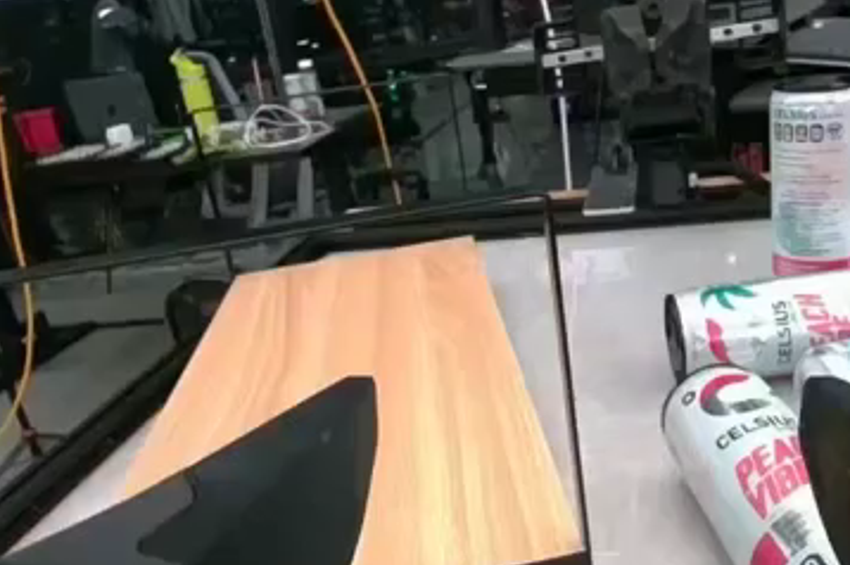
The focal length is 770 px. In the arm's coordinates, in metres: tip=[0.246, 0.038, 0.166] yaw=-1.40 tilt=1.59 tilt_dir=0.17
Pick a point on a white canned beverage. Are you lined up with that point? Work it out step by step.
White canned beverage: at (820, 103)
Spot straight below the gripper: below the image
Offset right in the image ≈ 0.173 m
Offset up in the image ≈ 0.371 m
Image right, in the arm's axes = (cos(yaw), sin(yaw)) = (cos(-1.40), sin(-1.40)) = (0.170, -0.985)
Image up, in the arm's axes = (-sin(yaw), cos(yaw)) = (0.985, 0.170)
Move = offset right × image right + offset up × image up = 0.173 × (0.170, -0.985) + 0.371 × (0.985, 0.170) = (0.395, -0.107) m
Target = tip + move = (0.246, 0.038) + (0.395, -0.107) = (0.641, -0.069) m
Distance to move = √(0.395² + (-0.107)²) = 0.409 m
Lined up (within 0.02 m)? 0.409 ≥ 0.02, so no
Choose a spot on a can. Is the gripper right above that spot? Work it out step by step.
Can: at (730, 423)
Spot straight below the gripper: below the image
Offset right in the image ≈ 0.068 m
Offset up in the image ≈ 0.187 m
Image right, in the arm's axes = (cos(yaw), sin(yaw)) = (cos(-1.40), sin(-1.40)) = (0.170, -0.985)
Image up, in the arm's axes = (-sin(yaw), cos(yaw)) = (0.985, 0.170)
Move = offset right × image right + offset up × image up = 0.068 × (0.170, -0.985) + 0.187 × (0.985, 0.170) = (0.196, -0.035) m
Target = tip + move = (0.246, 0.038) + (0.196, -0.035) = (0.442, 0.003) m
Distance to move = √(0.196² + (-0.035)²) = 0.199 m
Lined up (within 0.02 m)? 0.199 ≥ 0.02, so no
